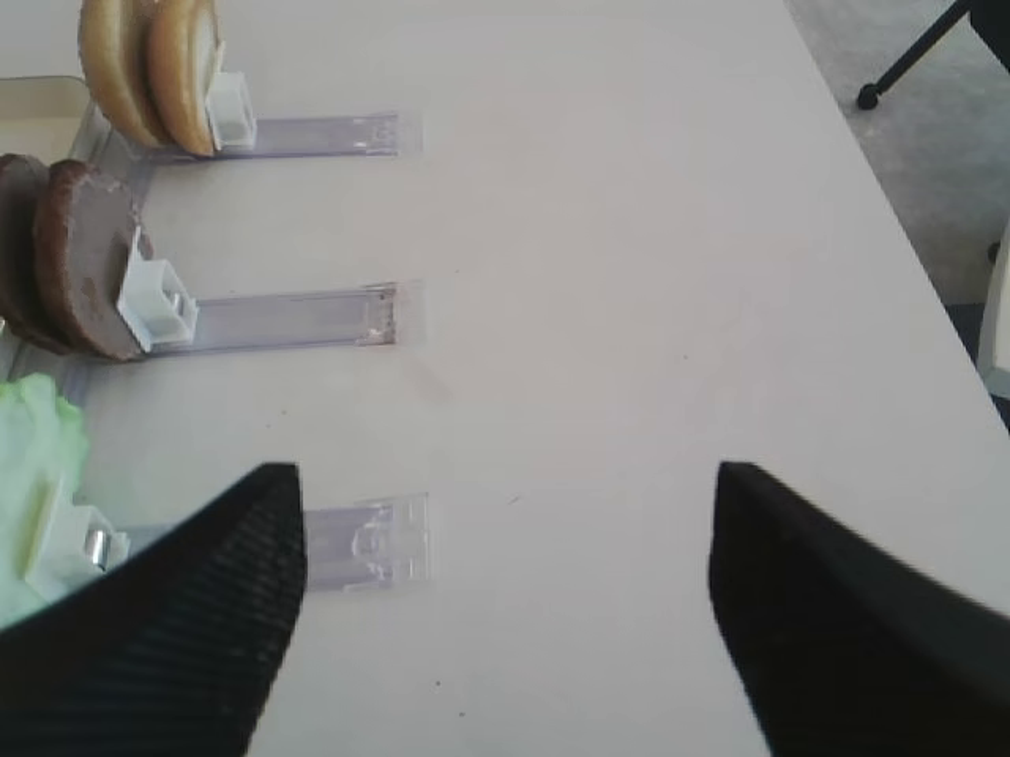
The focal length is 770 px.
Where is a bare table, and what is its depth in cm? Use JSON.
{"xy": [632, 237], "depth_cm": 40.1}
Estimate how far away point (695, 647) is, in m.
0.28
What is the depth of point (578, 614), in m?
0.28
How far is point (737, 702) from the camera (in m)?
0.25
